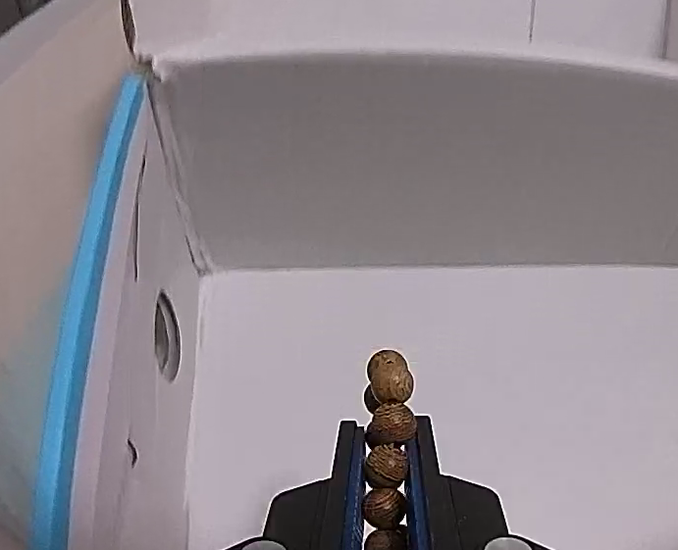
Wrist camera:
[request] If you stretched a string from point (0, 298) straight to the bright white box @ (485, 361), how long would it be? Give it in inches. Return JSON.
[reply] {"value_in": 9.6}
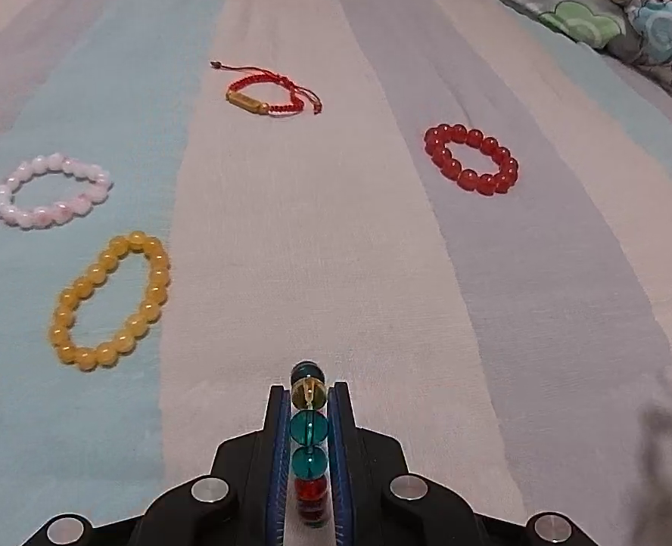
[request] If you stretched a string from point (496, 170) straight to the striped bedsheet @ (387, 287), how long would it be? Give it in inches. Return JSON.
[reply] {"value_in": 5.9}
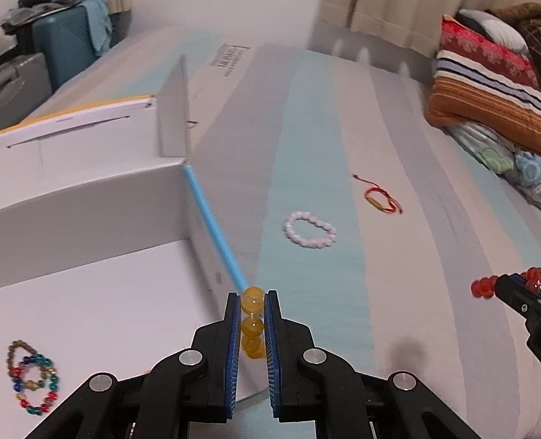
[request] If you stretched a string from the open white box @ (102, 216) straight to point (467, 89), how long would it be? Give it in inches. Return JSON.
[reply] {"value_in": 39.7}
